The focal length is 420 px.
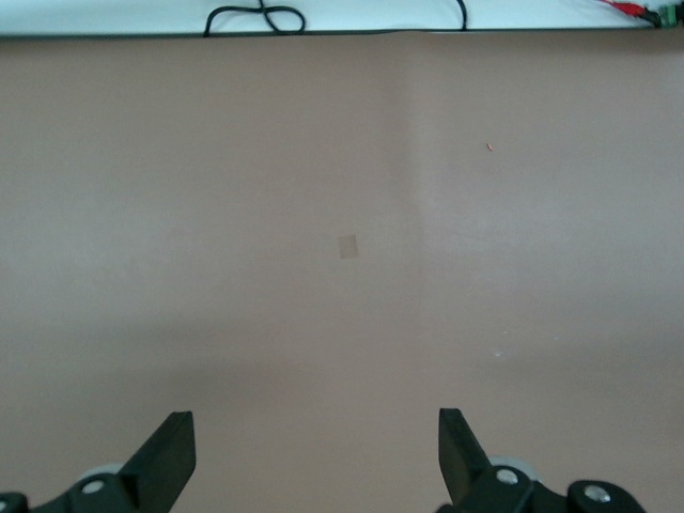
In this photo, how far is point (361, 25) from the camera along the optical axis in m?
0.540

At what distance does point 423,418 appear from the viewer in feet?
1.795

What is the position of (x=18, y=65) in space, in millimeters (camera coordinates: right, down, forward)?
(-423, -253, 534)

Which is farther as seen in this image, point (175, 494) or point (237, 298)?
point (237, 298)

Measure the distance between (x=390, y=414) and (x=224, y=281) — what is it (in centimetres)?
27.9

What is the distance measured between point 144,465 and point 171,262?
0.459 metres

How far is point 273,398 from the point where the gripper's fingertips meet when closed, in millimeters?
404

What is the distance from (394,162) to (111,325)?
427 mm

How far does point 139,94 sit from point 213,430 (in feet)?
1.475

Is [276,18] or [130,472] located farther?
[276,18]

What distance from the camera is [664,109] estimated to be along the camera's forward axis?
1.824ft

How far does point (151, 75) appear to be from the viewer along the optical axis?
1.766 ft

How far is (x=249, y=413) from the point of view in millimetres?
541

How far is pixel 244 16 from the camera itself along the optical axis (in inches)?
21.04

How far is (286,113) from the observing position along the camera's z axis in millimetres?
543

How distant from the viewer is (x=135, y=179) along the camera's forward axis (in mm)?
537

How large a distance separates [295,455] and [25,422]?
0.351m

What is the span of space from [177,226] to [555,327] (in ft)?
1.697

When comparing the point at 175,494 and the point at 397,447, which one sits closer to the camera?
the point at 175,494

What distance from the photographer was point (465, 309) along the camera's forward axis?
0.549 metres

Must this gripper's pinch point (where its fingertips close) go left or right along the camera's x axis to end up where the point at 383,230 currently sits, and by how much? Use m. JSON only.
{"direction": "right", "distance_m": 0.060}

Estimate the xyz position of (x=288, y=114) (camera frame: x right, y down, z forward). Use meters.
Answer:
(-0.075, -0.192, 0.543)

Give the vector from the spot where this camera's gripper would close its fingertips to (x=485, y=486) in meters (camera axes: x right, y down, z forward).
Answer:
(0.045, -0.007, -0.064)

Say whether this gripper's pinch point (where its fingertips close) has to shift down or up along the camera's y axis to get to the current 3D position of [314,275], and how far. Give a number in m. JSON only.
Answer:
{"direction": "up", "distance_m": 0.044}

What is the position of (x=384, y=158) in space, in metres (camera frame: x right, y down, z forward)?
(0.051, -0.135, 0.546)
